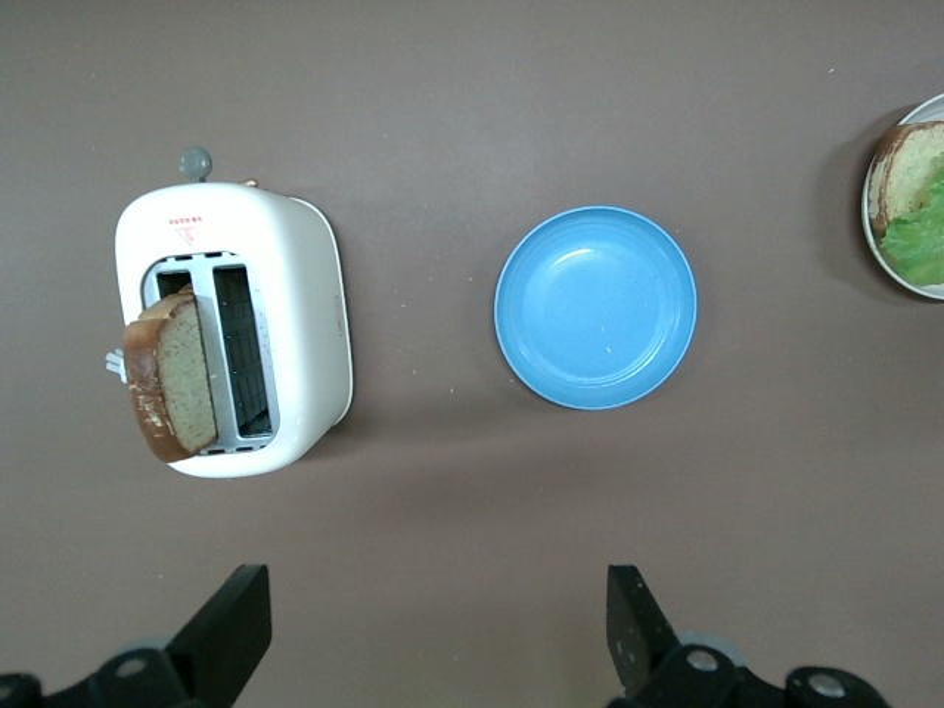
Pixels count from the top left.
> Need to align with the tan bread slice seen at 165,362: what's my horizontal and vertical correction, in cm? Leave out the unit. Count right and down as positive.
[-18.9, -4.3]
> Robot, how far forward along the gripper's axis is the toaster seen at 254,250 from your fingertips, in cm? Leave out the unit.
25.7
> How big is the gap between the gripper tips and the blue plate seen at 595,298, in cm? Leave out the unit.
44.7
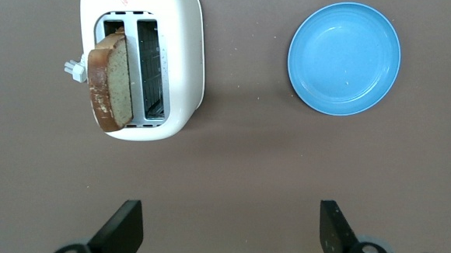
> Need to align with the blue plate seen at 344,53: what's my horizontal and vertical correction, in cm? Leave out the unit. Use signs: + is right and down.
[17.7, -9.8]
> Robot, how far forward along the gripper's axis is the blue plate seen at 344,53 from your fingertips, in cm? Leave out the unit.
38.6
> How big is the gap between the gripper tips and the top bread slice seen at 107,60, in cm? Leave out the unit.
23.0
